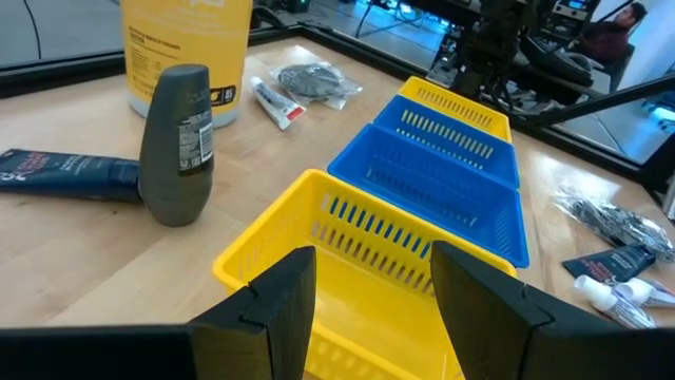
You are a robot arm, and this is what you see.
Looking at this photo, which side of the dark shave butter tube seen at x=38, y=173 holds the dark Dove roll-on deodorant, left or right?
right
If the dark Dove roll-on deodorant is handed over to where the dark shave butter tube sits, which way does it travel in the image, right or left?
left
